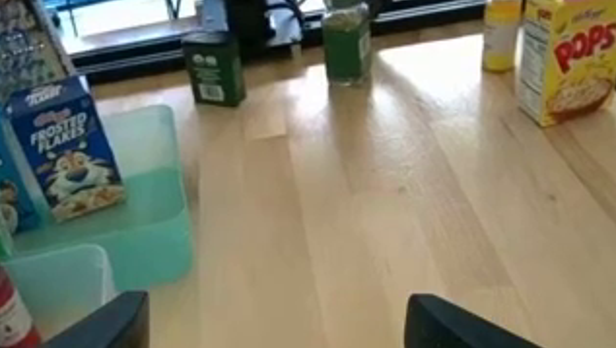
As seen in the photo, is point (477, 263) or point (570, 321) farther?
point (477, 263)

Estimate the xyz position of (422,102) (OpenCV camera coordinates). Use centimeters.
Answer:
(11.7, -7.5, 69.0)

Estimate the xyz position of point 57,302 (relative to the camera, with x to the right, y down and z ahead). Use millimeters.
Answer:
(-200, 102, 476)

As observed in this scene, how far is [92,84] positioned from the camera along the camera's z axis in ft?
2.64

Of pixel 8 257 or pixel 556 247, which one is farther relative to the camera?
pixel 556 247

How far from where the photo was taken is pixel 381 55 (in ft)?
2.57

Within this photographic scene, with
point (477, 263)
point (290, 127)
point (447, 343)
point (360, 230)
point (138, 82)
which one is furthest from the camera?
point (138, 82)

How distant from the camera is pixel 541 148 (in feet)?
1.99

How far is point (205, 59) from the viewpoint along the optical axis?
695mm

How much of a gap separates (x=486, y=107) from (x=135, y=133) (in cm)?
35.6

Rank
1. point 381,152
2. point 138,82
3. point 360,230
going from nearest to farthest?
1. point 360,230
2. point 381,152
3. point 138,82

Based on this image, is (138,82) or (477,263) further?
(138,82)

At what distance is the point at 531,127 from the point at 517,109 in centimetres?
3.3

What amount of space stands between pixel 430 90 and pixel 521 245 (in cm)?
24.9

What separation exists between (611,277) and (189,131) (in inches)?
16.70

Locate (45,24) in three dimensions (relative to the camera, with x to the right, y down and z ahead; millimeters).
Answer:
(-276, -158, 637)

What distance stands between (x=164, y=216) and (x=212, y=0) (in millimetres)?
326

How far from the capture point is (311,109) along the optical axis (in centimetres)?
70.2

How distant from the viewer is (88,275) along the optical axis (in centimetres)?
46.5

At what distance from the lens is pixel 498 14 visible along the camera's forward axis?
690 millimetres

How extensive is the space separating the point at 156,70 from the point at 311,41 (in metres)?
0.20

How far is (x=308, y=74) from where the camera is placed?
2.507ft

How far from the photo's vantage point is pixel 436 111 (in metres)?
0.67
